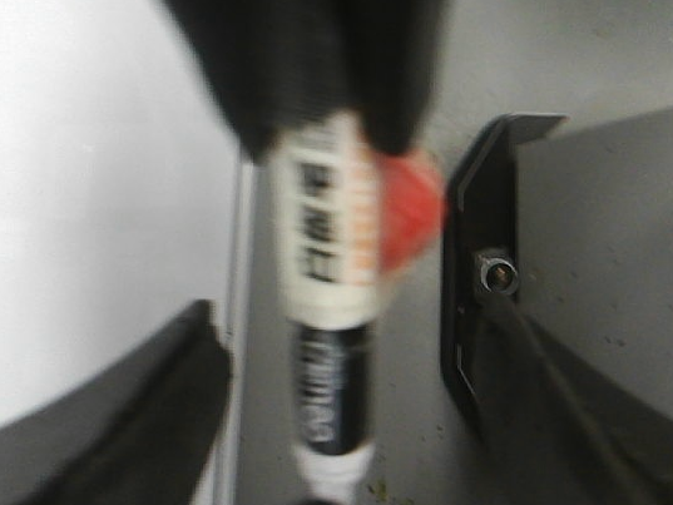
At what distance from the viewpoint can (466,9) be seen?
1.146 metres

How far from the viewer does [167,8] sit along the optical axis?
79 millimetres

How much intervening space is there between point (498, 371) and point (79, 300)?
26.6cm

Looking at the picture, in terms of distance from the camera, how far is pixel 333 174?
0.090 m

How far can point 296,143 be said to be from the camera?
8.9 cm

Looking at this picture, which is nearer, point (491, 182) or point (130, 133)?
point (130, 133)

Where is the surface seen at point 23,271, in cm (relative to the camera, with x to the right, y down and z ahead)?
(-14.7, 0.8, 29.7)

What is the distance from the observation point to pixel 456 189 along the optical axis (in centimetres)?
99.3

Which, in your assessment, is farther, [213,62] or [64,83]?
[64,83]

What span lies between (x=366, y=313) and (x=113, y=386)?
0.041 metres

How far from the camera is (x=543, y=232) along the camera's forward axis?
31.18 inches

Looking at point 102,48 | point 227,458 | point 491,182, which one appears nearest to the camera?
point 102,48

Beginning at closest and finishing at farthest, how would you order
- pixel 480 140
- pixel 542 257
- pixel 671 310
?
pixel 671 310 < pixel 542 257 < pixel 480 140

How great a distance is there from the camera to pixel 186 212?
372mm

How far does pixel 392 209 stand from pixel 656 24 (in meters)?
1.249

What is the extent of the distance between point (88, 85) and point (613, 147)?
530 mm

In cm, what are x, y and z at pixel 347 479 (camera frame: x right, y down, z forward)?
(0.2, 4.3, 12.1)

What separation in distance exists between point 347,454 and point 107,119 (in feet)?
0.878

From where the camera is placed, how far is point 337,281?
100 mm

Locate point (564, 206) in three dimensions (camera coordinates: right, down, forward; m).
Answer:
(0.277, -0.056, 0.737)

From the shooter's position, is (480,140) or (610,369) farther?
(480,140)

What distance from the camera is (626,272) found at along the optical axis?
0.612 meters

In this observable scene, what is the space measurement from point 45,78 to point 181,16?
0.849 feet
